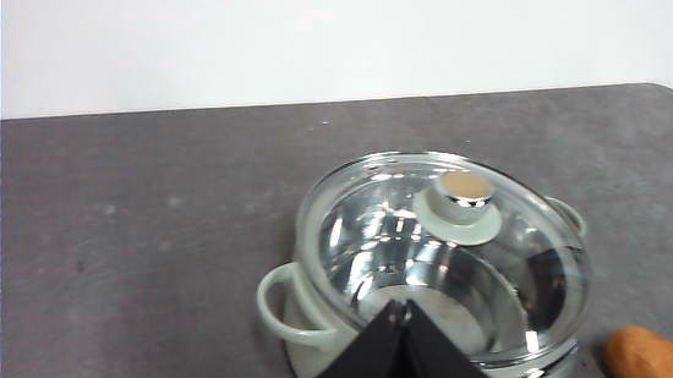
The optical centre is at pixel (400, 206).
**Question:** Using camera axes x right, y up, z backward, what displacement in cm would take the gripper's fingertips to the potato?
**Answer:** [22.6, -11.9, -36.5]

